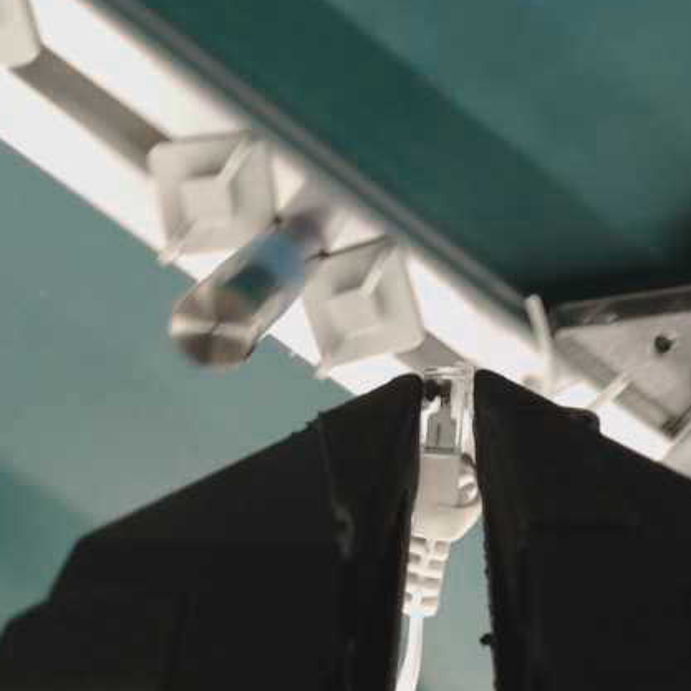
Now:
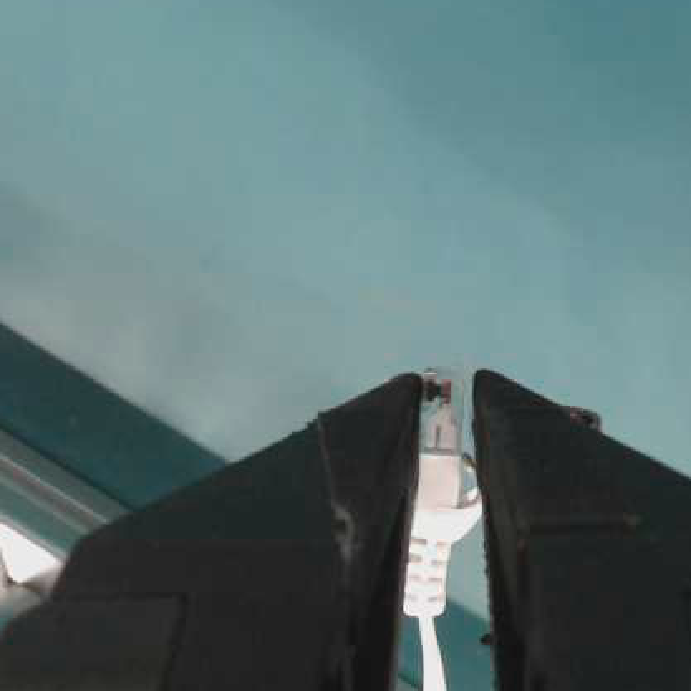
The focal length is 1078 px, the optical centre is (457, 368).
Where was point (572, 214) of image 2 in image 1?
out of view
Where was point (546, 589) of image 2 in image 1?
on the gripper
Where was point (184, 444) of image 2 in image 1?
out of view
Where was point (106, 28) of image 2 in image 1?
out of view
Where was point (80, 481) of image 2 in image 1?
out of view
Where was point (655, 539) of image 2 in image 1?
on the gripper
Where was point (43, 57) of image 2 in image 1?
out of view
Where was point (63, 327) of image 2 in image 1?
out of view
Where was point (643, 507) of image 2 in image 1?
on the gripper
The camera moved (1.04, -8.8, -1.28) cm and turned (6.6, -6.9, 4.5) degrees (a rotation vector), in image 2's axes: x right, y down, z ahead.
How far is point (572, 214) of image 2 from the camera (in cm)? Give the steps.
Same point in image 1: out of view, so can't triangulate
Depth ≈ 21.6 cm
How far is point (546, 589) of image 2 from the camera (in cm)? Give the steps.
Same point in image 1: it moves with the camera, so can't triangulate
Depth ≈ 7.8 cm
